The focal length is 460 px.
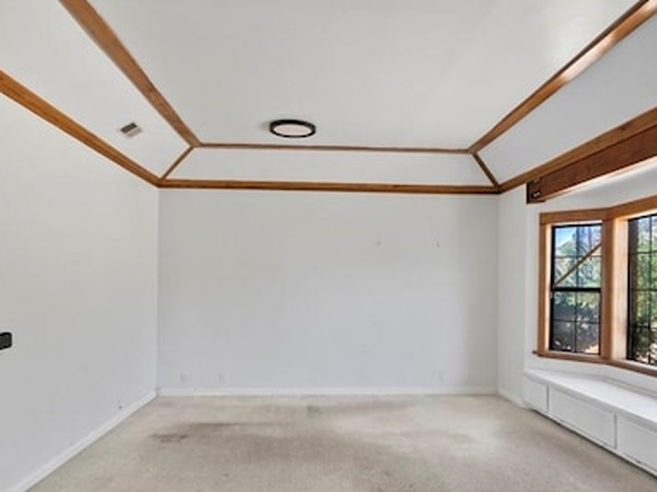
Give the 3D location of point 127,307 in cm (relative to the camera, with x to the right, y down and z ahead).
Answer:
(-208, 66, 483)

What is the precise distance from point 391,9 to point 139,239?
372 cm

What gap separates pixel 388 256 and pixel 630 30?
3545 millimetres

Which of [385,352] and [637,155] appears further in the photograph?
[385,352]

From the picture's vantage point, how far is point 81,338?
3.85 metres

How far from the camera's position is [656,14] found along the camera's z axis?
2.50 meters

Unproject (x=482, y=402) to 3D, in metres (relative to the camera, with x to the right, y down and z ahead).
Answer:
(1.82, 1.85, 5.21)

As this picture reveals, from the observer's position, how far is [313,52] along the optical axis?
10.4ft

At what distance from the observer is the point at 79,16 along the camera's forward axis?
275 cm

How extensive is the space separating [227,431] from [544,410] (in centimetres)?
321

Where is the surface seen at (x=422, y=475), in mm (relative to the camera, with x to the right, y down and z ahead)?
(688, 1671, 3179)

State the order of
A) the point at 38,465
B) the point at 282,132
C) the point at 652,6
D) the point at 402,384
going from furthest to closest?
the point at 402,384
the point at 282,132
the point at 38,465
the point at 652,6

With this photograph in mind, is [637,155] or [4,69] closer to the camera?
[4,69]

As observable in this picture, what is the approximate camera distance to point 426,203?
19.2 feet

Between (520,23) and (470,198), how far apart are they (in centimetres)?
325

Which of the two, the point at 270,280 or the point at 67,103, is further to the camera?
the point at 270,280

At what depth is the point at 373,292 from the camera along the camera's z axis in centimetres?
576

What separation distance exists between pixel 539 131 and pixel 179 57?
3089mm

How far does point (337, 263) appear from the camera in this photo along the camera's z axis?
5.78 m

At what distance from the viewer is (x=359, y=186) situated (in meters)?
5.78

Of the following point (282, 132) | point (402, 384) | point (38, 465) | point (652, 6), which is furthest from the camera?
point (402, 384)

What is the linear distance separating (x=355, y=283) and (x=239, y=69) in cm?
308

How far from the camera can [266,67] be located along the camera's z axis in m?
3.40
